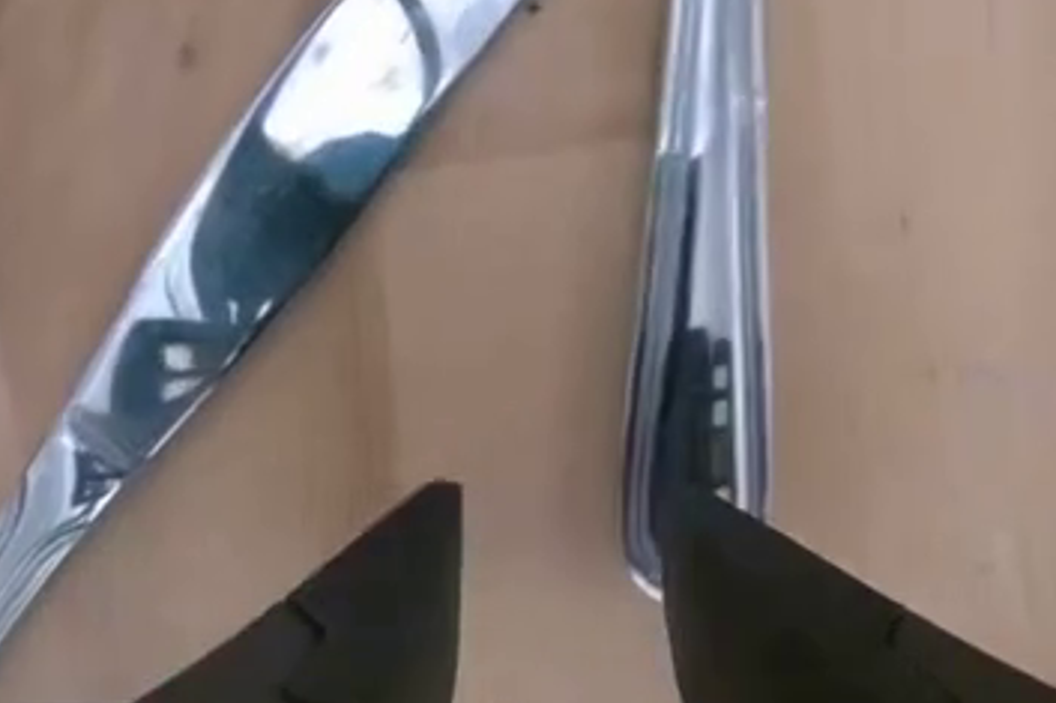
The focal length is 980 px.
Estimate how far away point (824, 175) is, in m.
0.128
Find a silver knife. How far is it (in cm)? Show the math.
Position in the image: (378, 64)
Opposite edges: (184, 206), (295, 292)
Span in the image = √((295 - 184)² + (292 - 206)²) = 140 px
Physical span ≈ 1.8 cm
Depth = focal length · physical span / span in the image = 980 · 1.8 / 140 = 12.6 cm
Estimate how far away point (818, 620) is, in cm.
7.4
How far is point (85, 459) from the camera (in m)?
0.131
